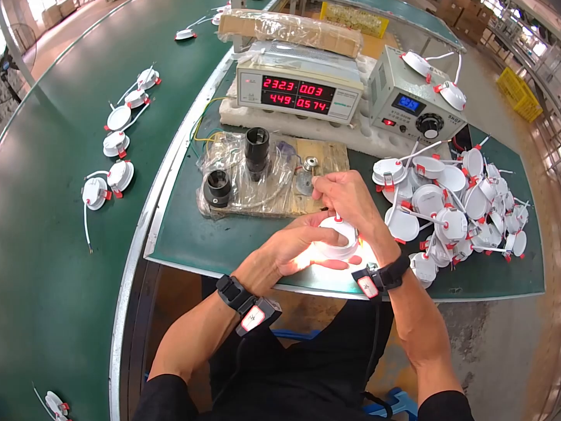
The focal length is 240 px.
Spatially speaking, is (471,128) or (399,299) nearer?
(399,299)

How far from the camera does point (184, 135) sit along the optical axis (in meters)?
0.47

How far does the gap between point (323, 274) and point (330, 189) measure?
0.484 ft

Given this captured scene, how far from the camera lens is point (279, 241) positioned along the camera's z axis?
0.32 metres

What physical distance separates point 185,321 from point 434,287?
0.47 meters

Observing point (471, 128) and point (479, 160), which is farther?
point (471, 128)

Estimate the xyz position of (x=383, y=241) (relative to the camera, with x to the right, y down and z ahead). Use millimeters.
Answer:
(144, 43, 311)

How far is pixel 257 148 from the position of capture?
0.38 meters

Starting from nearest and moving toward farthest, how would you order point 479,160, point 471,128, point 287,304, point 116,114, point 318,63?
point 318,63, point 479,160, point 116,114, point 471,128, point 287,304

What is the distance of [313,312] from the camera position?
3.538 feet

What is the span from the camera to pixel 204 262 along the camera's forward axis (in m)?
0.38

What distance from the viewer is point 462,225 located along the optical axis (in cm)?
35.0

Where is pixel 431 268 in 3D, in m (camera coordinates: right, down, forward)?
(0.281, 0.109, 0.369)

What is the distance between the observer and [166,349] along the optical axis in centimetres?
27.8

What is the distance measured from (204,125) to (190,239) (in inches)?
10.11

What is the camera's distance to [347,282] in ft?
1.26

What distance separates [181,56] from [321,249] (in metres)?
0.81

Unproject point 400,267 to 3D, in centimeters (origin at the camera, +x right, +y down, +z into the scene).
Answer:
(16.8, 8.0, 29.8)

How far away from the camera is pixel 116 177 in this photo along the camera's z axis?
1.359ft

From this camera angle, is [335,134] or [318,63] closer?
[318,63]

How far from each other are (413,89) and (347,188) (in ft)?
0.81

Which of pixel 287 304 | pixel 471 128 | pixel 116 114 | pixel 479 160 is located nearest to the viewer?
pixel 479 160

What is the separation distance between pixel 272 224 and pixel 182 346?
10.05 inches
